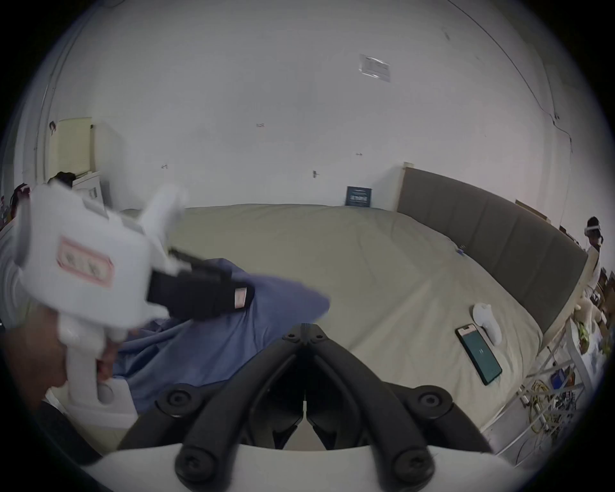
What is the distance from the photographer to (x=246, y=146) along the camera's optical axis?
2.961ft

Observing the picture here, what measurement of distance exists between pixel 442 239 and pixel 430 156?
2.738 ft

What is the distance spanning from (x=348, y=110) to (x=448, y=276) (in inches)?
40.12

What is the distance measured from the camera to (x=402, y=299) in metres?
0.392

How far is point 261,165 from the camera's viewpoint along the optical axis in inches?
38.10

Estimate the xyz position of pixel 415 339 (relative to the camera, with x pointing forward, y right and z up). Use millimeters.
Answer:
(295, 219, -188)

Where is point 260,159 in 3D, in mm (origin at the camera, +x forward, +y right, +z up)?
(952, -274, 501)

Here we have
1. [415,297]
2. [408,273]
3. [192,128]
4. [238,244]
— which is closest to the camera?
[415,297]

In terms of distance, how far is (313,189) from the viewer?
1.084 m

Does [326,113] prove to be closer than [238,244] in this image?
No

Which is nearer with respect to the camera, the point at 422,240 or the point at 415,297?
the point at 415,297

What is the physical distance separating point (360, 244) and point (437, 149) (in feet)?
3.836

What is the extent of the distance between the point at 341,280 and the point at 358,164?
0.876m

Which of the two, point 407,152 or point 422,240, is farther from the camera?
point 407,152

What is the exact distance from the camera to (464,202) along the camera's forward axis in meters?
0.576

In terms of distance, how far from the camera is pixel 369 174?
108.5 centimetres

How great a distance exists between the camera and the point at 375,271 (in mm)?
490

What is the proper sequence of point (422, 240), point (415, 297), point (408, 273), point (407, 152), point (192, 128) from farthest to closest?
1. point (407, 152)
2. point (192, 128)
3. point (422, 240)
4. point (408, 273)
5. point (415, 297)

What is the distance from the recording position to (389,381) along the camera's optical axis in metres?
0.227

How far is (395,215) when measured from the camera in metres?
0.986

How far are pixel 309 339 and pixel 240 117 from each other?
3.705ft

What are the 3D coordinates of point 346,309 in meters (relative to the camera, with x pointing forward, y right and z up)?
(0.369, 0.083, -0.135)

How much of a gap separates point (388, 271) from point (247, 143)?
96.4 cm
